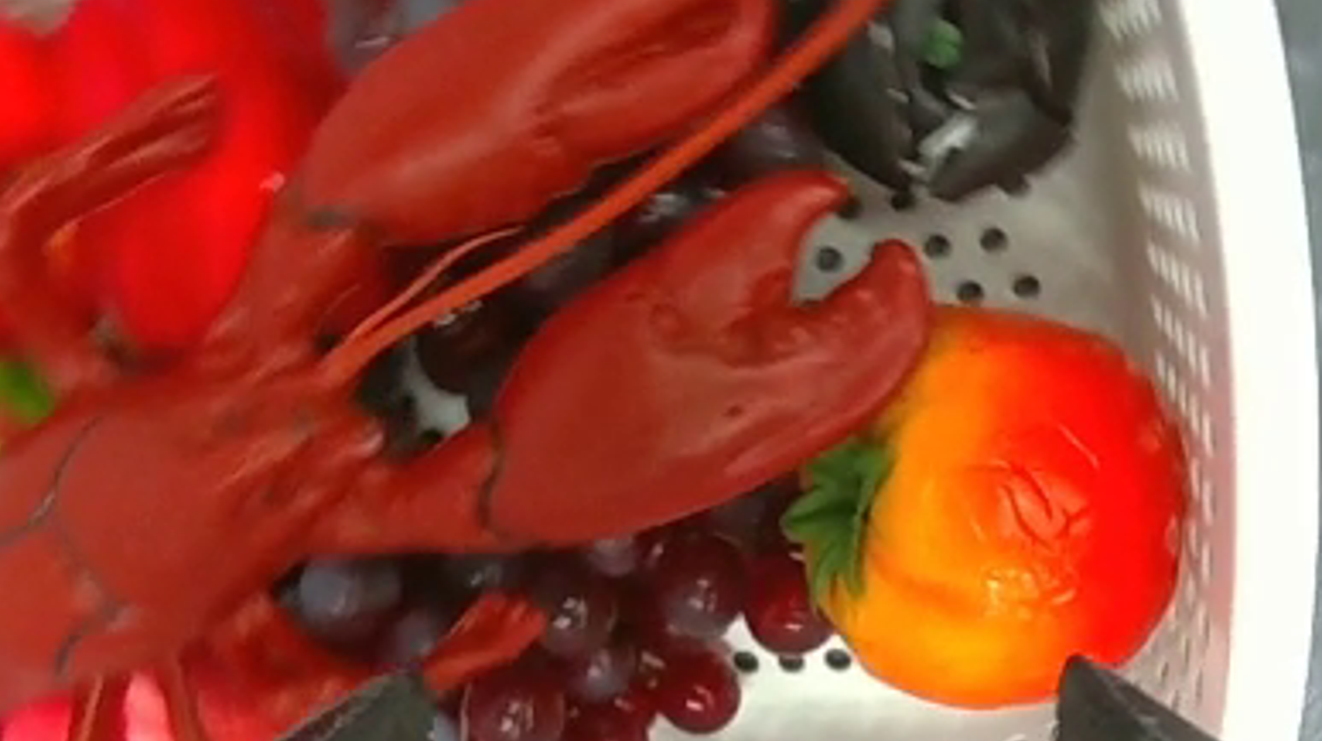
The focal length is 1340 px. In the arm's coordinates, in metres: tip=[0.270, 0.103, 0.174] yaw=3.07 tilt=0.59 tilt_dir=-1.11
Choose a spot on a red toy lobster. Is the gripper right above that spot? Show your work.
Red toy lobster: pixel (128, 534)
Spot straight below the gripper: (912, 458)
Gap right in the picture ≈ -0.131 m
Gap up in the picture ≈ -0.015 m
Picture right, in the arm's axes = (cos(yaw), sin(yaw)) = (cos(3.07), sin(3.07)) = (-0.997, 0.072)
Picture up, in the arm's axes = (-sin(yaw), cos(yaw)) = (-0.072, -0.997)
Move = gap right × picture right + gap up × picture up = -0.131 × (-0.997, 0.072) + (-0.015) × (-0.072, -0.997) = (0.132, 0.006) m
Goal = tip + move = (0.270, 0.103) + (0.132, 0.006) = (0.402, 0.109) m
Distance to move = √(0.132² + 0.006²) = 0.132 m
Lined up (within 0.02 m)? 0.132 ≥ 0.02, so no
